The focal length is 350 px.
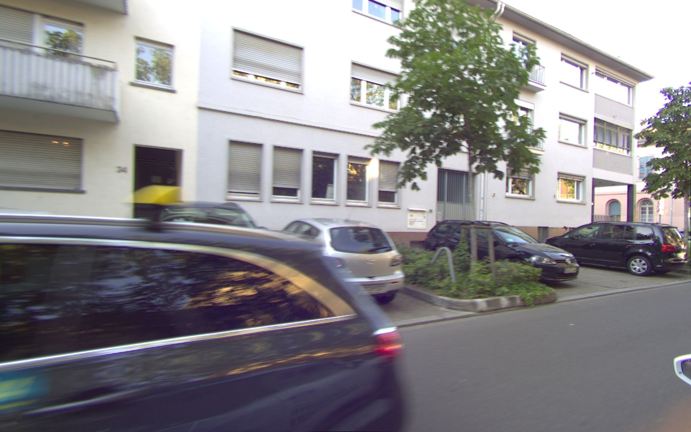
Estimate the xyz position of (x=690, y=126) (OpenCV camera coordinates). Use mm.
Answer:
(12465, -3215, 12895)

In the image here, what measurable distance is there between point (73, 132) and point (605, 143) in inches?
1032

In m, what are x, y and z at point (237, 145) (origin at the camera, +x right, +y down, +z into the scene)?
(-3.39, -2.13, 10.81)

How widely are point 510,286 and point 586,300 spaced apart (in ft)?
5.51

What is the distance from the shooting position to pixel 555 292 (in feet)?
25.5

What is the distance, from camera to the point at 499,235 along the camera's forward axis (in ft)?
30.5

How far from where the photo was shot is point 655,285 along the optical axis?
9.26m

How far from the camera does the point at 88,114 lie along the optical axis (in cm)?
851

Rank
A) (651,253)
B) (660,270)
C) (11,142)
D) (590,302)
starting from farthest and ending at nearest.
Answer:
1. (660,270)
2. (651,253)
3. (11,142)
4. (590,302)

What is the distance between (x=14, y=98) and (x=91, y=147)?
5.61 ft

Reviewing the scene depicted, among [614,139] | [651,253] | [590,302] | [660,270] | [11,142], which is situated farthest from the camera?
[614,139]

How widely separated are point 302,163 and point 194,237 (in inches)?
410

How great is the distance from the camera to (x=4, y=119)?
26.5 feet

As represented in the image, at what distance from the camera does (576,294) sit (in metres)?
7.69

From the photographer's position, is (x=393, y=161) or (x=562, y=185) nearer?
(x=393, y=161)

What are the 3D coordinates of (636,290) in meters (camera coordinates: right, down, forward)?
(6.83, 1.64, 8.40)

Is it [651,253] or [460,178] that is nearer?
[651,253]

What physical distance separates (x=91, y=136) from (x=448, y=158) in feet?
40.5

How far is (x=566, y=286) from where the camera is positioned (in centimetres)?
849

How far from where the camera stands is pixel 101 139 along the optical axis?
899 cm

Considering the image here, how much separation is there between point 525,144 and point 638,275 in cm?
667

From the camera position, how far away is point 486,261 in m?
8.12

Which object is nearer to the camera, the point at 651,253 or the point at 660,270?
the point at 651,253
